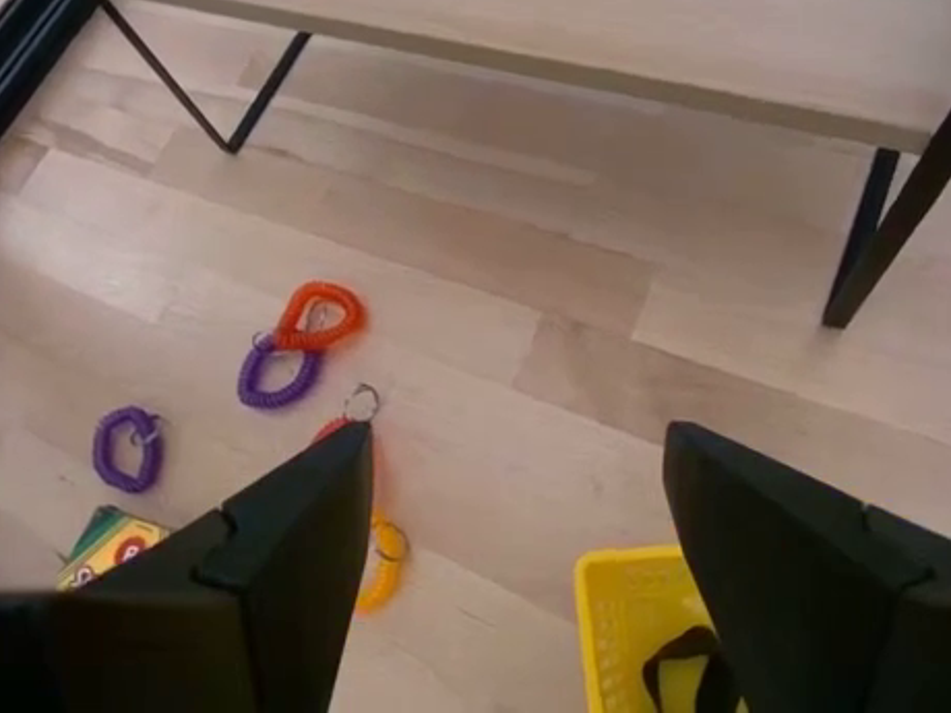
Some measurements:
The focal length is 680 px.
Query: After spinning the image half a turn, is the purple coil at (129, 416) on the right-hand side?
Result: Yes
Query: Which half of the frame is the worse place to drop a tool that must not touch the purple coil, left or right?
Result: Left
